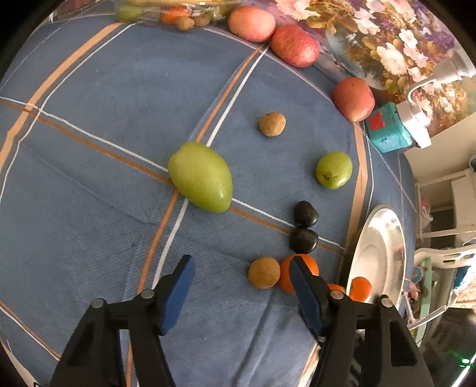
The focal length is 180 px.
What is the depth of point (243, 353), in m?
0.130
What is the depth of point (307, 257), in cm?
14.3
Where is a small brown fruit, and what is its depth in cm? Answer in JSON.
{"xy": [271, 124], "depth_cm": 15.3}
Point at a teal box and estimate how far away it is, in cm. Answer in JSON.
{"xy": [387, 133], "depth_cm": 23.4}
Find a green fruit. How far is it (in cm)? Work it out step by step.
Position in the image: (200, 175)
Edge pixels: (175, 153), (231, 200)
Size in pixels = sqrt((231 - 175)**2 + (200 - 153)**2) = 73 px
Real size ~ 4.8 cm
Distance = focal length * real size / size in pixels = 180 * 4.8 / 73 = 11.8 cm
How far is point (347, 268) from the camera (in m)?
0.191
